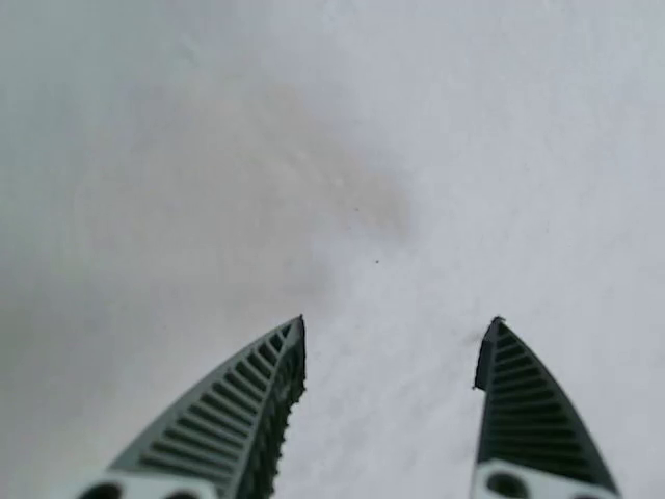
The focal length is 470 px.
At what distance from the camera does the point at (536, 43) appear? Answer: It's roughly 16.0 cm from the lens.
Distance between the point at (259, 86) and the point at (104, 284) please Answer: It comes to 7.5 cm.
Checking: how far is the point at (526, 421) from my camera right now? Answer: Looks like 8.2 cm.
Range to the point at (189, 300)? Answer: Around 14.2 cm.
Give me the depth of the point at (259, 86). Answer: It's roughly 14.4 cm from the lens.
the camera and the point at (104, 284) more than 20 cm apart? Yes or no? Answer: No.
